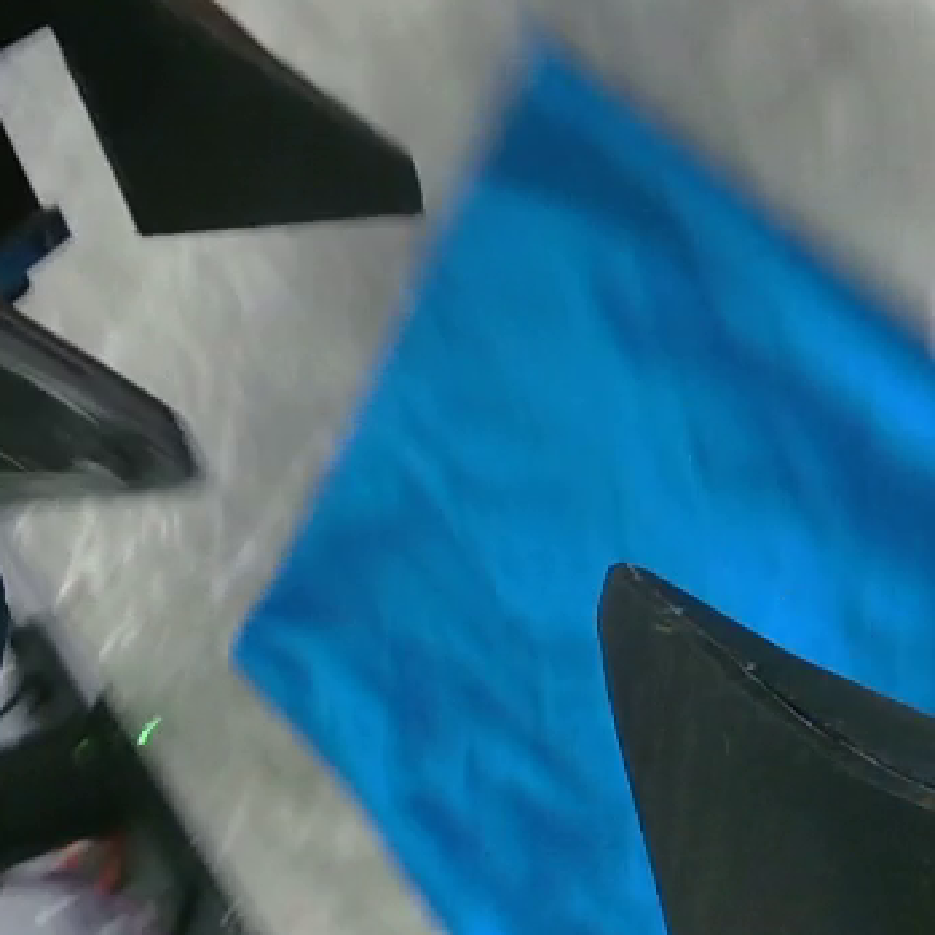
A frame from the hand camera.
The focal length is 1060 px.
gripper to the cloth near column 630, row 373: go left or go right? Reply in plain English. The cloth near column 630, row 373 is positioned to the gripper's right.
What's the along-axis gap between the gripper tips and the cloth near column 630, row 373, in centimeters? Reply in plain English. The along-axis distance from the fingertips to the cloth near column 630, row 373 works out to 11.6 cm.
